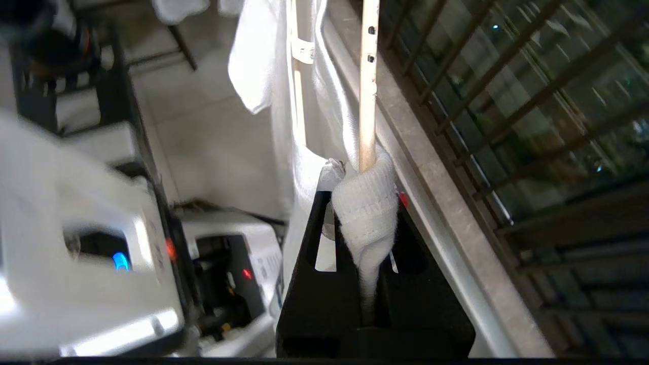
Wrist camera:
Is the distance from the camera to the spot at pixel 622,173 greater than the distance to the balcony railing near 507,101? No.
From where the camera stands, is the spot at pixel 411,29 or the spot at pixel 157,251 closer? The spot at pixel 157,251.
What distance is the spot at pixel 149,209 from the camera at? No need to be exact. 456 mm.
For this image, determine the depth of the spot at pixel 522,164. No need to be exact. 896 mm.
